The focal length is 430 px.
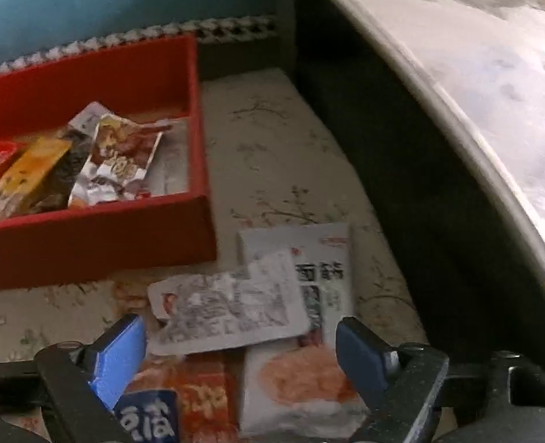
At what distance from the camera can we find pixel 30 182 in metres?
0.292

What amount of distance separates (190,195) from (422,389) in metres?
0.172

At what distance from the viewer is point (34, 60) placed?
1.057 feet

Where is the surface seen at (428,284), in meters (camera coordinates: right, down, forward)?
(0.087, 0.035, 0.229)

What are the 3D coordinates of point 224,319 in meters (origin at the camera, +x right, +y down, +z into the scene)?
(-0.026, 0.052, 0.228)

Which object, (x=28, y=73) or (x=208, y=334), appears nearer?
(x=208, y=334)

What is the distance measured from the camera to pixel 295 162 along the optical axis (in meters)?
0.331

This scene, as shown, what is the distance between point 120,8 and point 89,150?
0.412ft

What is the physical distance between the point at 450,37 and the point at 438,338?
0.162 metres

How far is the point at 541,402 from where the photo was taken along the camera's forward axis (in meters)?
0.069

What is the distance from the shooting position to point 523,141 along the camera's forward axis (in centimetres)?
14.3

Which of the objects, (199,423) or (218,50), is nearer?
(199,423)

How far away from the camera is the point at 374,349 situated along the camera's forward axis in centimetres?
10.1

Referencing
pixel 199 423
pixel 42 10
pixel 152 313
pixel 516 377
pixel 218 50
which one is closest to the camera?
pixel 516 377

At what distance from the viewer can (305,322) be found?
0.222 metres

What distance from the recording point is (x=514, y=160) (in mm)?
137

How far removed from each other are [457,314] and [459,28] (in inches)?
5.80

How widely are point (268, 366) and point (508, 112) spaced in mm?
166

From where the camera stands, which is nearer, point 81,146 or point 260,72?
point 81,146

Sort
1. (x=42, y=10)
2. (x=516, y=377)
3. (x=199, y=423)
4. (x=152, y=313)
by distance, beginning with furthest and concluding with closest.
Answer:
(x=42, y=10) > (x=152, y=313) > (x=199, y=423) > (x=516, y=377)

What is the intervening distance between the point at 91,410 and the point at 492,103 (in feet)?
0.564

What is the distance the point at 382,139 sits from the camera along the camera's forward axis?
24.3 centimetres

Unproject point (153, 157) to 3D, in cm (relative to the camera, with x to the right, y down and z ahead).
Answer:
(-9.1, -5.0, 32.1)
